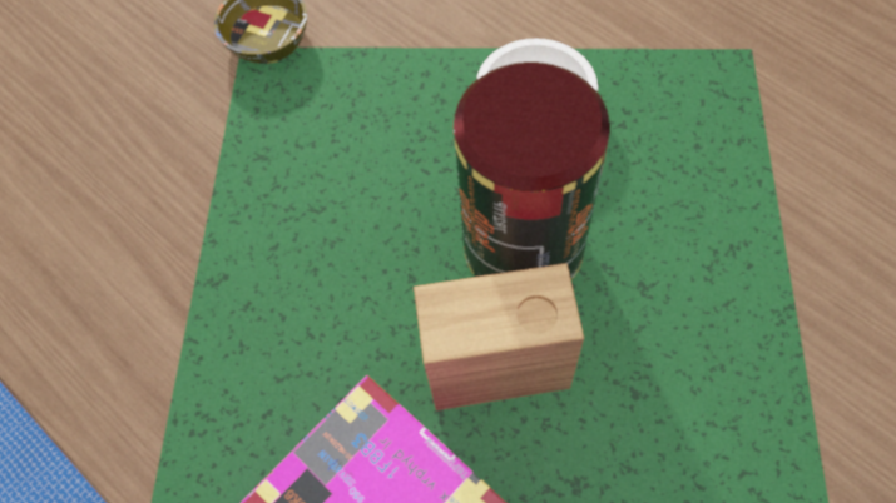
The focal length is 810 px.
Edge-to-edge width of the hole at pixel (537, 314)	18 millimeters
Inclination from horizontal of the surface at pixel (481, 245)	90 deg
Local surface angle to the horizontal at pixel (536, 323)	0 deg
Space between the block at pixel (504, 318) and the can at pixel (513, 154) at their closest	14 millimeters
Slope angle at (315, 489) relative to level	0 deg
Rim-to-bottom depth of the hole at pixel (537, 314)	4 millimeters
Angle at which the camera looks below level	64 deg
